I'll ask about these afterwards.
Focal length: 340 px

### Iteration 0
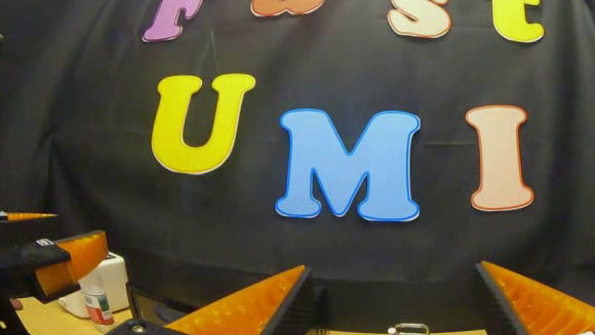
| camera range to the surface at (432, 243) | 71.1 centimeters |

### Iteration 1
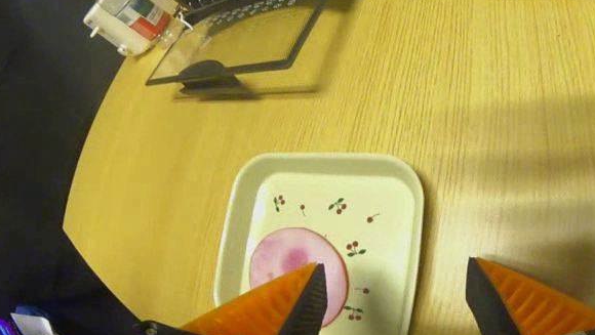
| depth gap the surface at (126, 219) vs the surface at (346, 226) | 19.3 centimeters |
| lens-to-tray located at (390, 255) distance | 18.1 centimeters |
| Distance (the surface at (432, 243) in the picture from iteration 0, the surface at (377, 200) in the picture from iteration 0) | 17.8 centimeters |
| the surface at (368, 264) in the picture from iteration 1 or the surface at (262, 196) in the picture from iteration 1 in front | the surface at (368, 264) in the picture from iteration 1 |
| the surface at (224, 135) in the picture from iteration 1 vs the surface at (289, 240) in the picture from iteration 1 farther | the surface at (224, 135) in the picture from iteration 1 |
